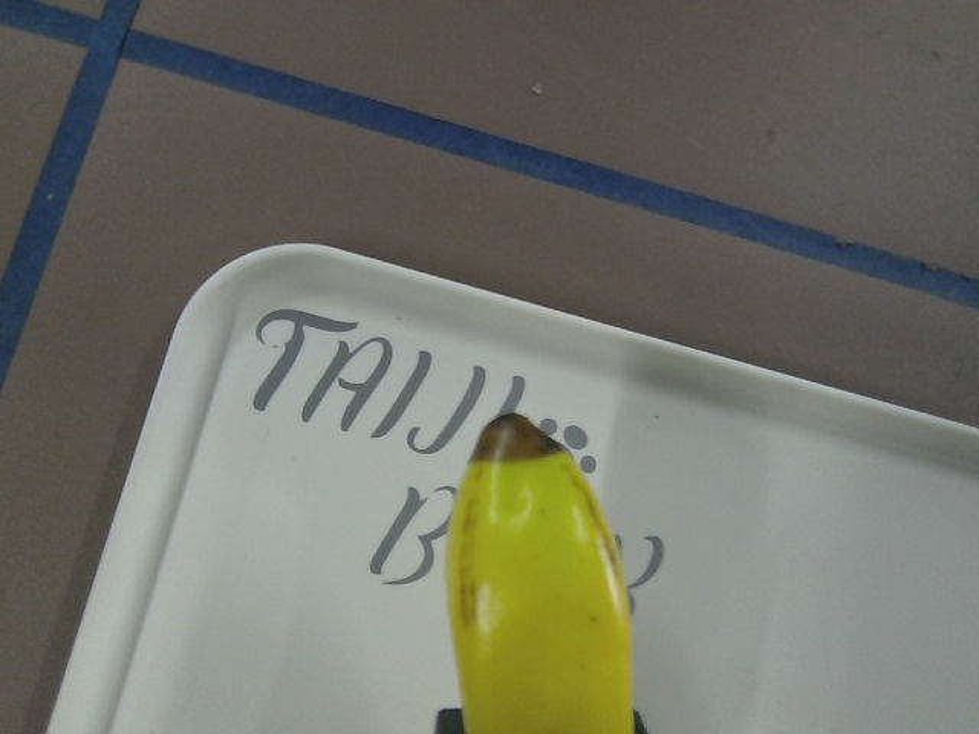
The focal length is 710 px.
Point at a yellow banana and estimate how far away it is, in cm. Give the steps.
Location: (539, 597)
Opposite edges: (449, 579), (622, 571)
Apparent size = √((622 − 449)² + (579 − 571)²) = 173 px
Real size ≈ 3.1 cm
Depth = focal length × real size / apparent size = 710 × 3.1 / 173 = 12.7 cm
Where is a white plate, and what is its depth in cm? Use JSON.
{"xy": [793, 516], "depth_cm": 21.4}
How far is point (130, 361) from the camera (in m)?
0.20
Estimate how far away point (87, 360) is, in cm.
19.8
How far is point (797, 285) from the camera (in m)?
0.23
